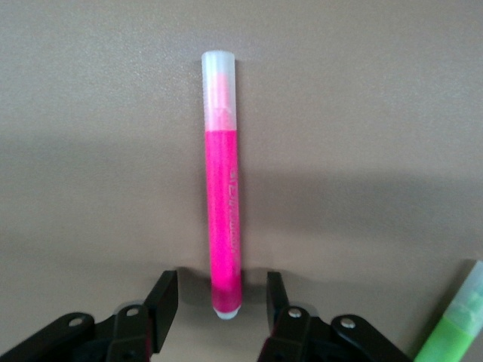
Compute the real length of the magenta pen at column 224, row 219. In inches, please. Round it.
5 in
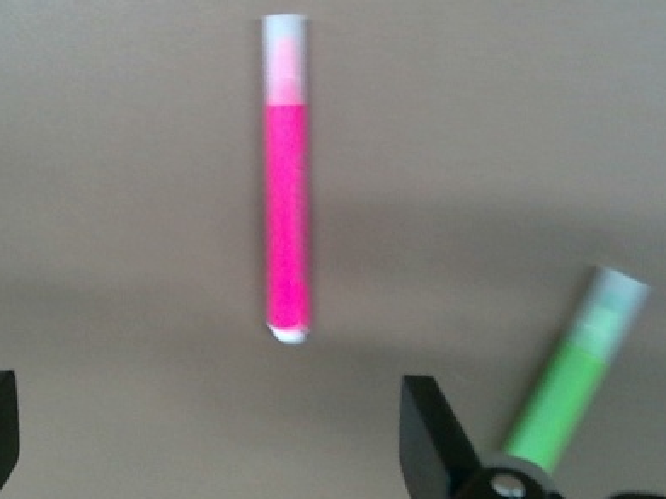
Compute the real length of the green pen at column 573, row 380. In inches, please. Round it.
3 in
